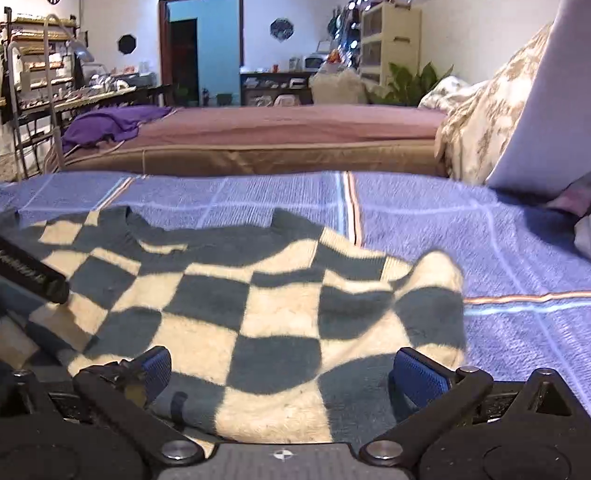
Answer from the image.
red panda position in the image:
red panda not found
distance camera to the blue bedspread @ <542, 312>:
0.234 m
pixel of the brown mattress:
<265, 144>
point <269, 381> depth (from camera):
0.173 m
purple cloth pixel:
<111, 123>
